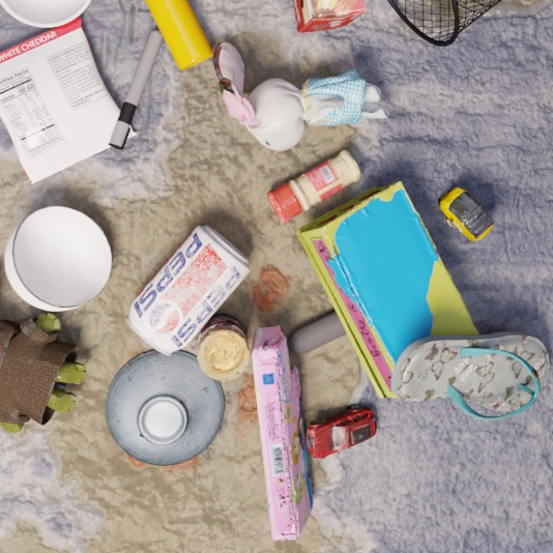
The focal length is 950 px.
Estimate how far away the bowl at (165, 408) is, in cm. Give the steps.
Endpoints: (105, 408), (225, 408)
Actual size ≈ 13.4 cm
Size in pixels = 225 − 105 = 120 px
Distance = focal length × actual size ÷ size in pixels = 950 × 13.4 ÷ 120 = 106.1 cm
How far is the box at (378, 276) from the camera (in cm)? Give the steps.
Endpoints: (309, 223), (397, 397)
Actual size ≈ 22.0 cm
Size in pixels = √((397 − 309)² + (397 − 223)²) = 195 px
Distance = focal length × actual size ÷ size in pixels = 950 × 22.0 ÷ 195 = 107.2 cm
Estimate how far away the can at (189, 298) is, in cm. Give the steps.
Endpoints: (229, 241), (144, 341)
Actual size ≈ 14.6 cm
Size in pixels = √((229 − 144)² + (341 − 241)²) = 131 px
Distance = focal length × actual size ÷ size in pixels = 950 × 14.6 ÷ 131 = 105.9 cm
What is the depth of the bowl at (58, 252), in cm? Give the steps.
Endpoints: (4, 259), (112, 259)
Actual size ≈ 11.8 cm
Size in pixels = 112 − 4 = 108 px
Distance = focal length × actual size ÷ size in pixels = 950 × 11.8 ÷ 108 = 103.8 cm
